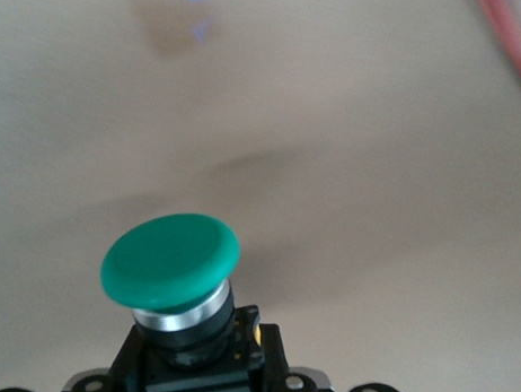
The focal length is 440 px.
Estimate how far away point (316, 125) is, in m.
0.17
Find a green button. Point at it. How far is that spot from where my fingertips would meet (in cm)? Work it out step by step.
Where the fingertips would meet: pixel (206, 347), depth ≈ 16.4 cm
Green button: pixel (174, 259), depth ≈ 12.0 cm
Ahead = object depth − fingertip depth = 12.0 − 16.4 = -4.4 cm
Right of the fingertips ≈ -0.6 cm
Down from the fingertips ≈ -4.1 cm
Total distance = √(ahead² + right² + down²) = √((-4.4)² + (-0.6)² + (-4.1)²) = 6.0 cm
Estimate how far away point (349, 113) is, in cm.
16.4
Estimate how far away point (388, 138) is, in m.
0.17
